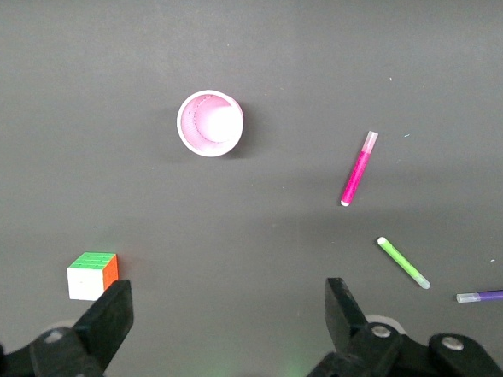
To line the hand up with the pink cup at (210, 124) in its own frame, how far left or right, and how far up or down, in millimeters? Left 57 mm, up 112 mm
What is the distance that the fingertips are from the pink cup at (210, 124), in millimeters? 408 mm
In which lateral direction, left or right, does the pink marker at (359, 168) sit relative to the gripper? Right
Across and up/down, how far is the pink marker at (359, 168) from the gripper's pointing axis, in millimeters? Right 191 mm, up 39 mm
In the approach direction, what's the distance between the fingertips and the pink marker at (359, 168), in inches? 15.5 in
